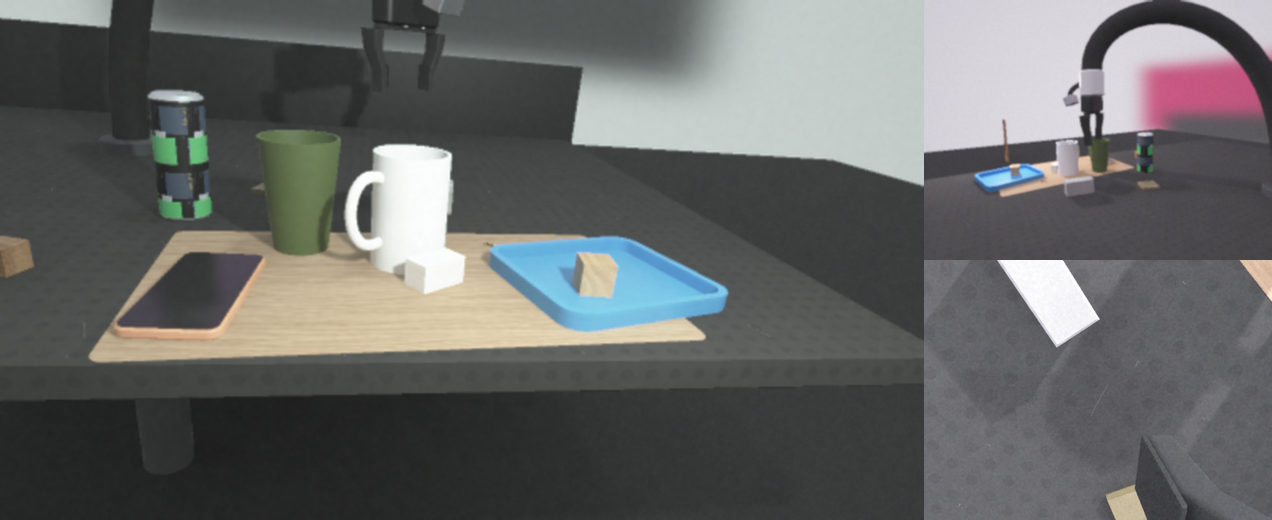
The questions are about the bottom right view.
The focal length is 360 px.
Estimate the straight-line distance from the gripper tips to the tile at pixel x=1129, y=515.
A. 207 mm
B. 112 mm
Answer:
A. 207 mm
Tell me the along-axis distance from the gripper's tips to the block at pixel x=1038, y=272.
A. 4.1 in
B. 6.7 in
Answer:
A. 4.1 in
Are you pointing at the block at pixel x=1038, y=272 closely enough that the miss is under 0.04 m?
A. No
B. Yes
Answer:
A. No
